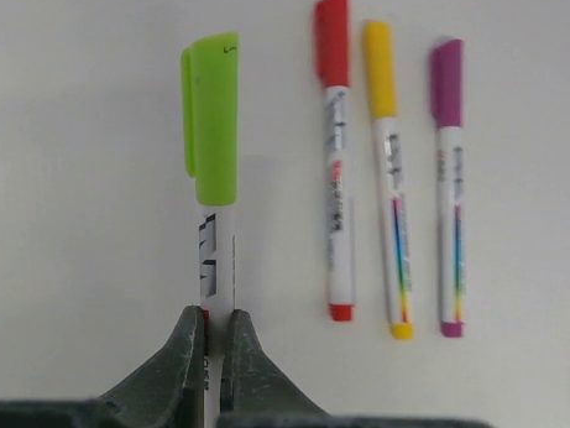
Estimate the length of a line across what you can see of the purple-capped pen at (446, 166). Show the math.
Real span ≈ 13.8 cm
Edge pixels: (445, 41), (449, 337)
Span in the image = √((449 − 445)² + (337 − 41)²) = 296 px
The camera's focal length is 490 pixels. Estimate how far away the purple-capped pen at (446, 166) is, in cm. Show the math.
Distance from the camera = focal length × real span / span in the image = 490 × 13.8 / 296 = 22.8 cm
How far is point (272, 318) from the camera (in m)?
0.20
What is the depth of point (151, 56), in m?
0.18
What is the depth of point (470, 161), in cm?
23.9
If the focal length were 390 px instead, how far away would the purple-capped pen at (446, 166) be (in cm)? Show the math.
Distance from the camera = focal length × real span / span in the image = 390 × 13.8 / 296 = 18.2 cm
